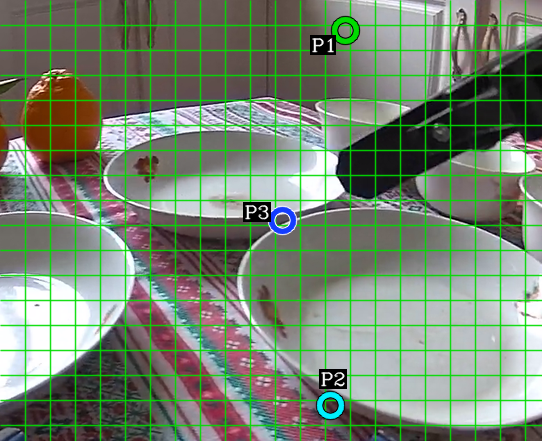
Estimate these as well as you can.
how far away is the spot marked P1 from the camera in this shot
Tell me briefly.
114.8 cm, roughly.

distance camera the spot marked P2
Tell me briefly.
That's 21.7 cm.

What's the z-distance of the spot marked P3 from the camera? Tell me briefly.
I'd say 31.4 cm.

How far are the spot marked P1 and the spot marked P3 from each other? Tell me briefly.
Roughly 96.1 cm.

